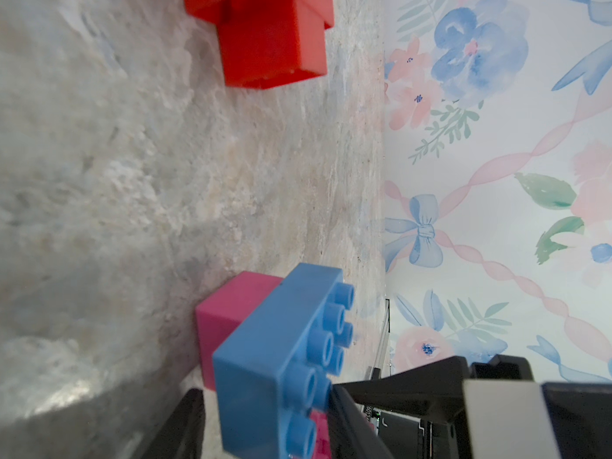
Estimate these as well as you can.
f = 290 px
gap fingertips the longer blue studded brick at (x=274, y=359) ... 3 centimeters
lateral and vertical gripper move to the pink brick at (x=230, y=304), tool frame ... left by 1 centimeter and up by 2 centimeters
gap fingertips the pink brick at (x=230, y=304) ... 3 centimeters
